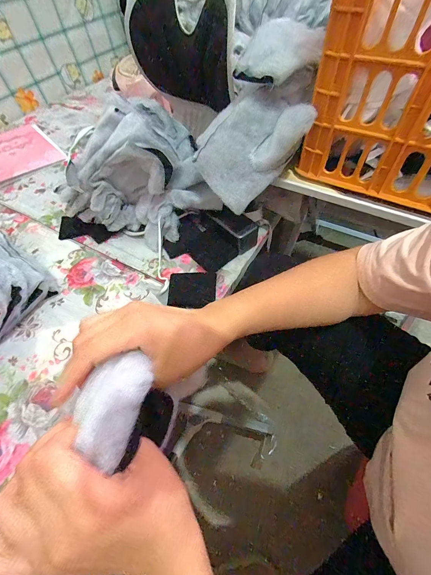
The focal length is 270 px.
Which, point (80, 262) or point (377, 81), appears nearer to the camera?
point (377, 81)

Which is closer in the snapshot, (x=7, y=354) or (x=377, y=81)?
(x=377, y=81)

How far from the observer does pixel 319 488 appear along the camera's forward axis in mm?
615

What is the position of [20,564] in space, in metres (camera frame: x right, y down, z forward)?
(-0.105, 0.149, 0.147)

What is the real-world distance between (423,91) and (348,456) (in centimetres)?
71.7

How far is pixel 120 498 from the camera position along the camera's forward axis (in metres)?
0.150

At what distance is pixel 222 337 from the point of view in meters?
0.232

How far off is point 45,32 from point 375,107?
1.147 meters

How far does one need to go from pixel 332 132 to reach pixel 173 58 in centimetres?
40.7

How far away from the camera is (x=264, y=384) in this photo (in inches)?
29.79

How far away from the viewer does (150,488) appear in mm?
169

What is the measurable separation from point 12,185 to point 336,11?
2.521 ft

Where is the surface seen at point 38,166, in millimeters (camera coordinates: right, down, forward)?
(-479, -328, 726)

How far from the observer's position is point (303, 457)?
0.652m

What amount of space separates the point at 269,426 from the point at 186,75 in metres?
0.853

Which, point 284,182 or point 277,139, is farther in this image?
point 284,182

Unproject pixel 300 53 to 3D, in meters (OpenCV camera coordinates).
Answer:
(0.113, -0.307, 0.343)

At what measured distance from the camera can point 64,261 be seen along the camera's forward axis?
529 mm

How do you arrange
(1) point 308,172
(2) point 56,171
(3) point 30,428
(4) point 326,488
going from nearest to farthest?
(3) point 30,428, (1) point 308,172, (4) point 326,488, (2) point 56,171

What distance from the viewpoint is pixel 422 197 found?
356 millimetres

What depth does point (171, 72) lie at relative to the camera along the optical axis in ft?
1.921

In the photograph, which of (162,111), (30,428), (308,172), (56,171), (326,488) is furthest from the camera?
(56,171)

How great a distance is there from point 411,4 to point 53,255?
63.5 centimetres
